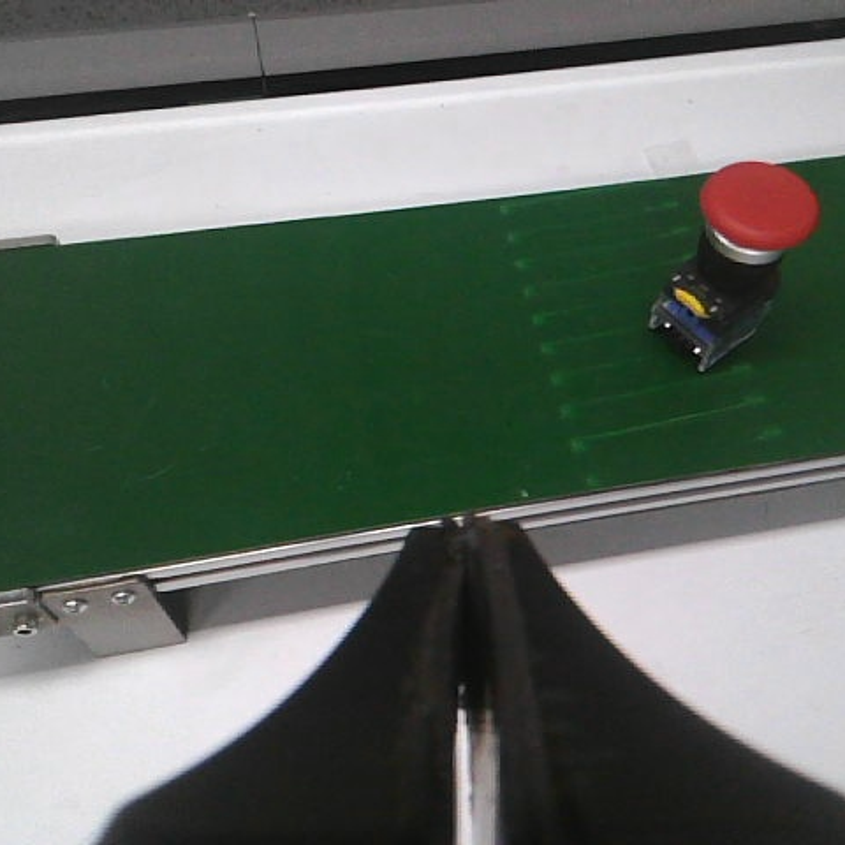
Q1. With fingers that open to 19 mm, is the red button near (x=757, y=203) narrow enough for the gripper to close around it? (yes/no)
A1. No

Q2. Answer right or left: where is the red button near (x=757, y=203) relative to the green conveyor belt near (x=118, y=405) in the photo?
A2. Right

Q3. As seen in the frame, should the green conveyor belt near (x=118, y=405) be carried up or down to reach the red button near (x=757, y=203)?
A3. Up

